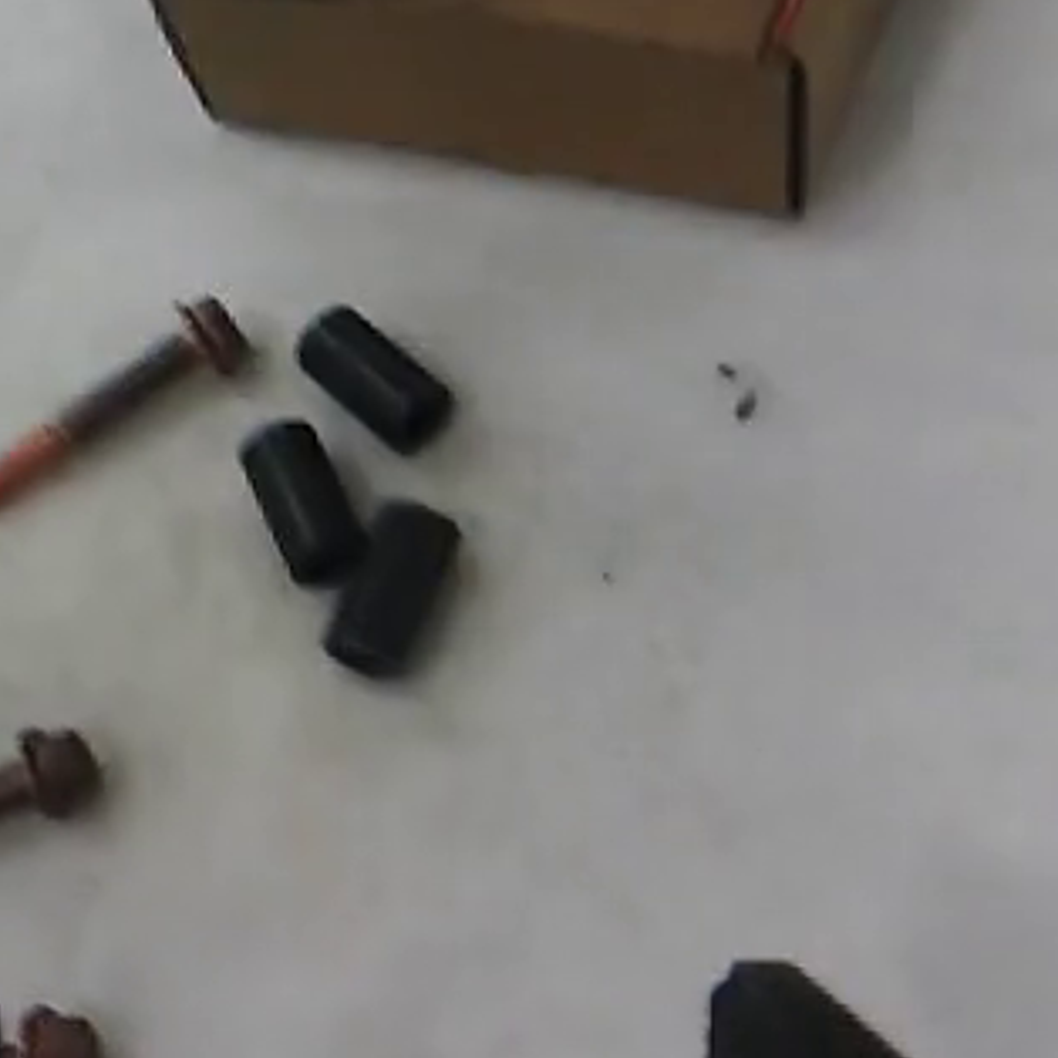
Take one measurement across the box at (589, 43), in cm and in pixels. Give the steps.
Physical size ~ 15.5 cm
Endpoints: (170, 43), (874, 43)
Size in pixels = 874 - 170 = 704 px
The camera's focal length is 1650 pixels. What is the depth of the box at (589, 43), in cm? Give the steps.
Depth = focal length * physical size / size in pixels = 1650 * 15.5 / 704 = 36.3 cm
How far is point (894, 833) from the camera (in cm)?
29.1
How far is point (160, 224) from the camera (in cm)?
39.7
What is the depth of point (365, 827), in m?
0.32
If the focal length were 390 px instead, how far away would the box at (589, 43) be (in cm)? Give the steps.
Depth = focal length * physical size / size in pixels = 390 * 15.5 / 704 = 8.6 cm
